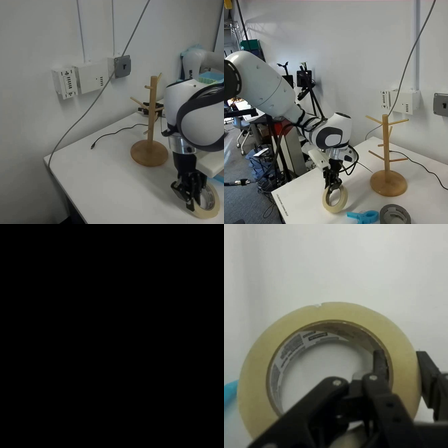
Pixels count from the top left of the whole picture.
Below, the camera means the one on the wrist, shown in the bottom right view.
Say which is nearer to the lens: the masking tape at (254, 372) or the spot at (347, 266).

The masking tape at (254, 372).

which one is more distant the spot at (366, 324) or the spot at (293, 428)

The spot at (366, 324).

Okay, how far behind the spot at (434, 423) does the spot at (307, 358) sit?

About 4.2 inches.

